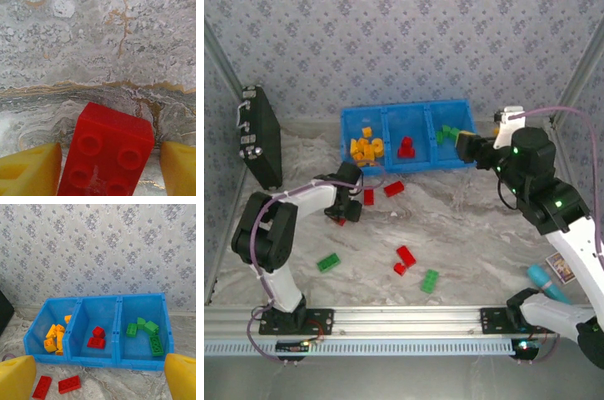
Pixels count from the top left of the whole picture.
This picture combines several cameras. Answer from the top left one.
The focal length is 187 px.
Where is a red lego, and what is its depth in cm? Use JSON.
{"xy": [108, 150], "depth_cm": 7.6}
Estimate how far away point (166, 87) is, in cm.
8.5
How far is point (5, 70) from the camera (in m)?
0.094
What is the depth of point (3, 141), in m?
0.104
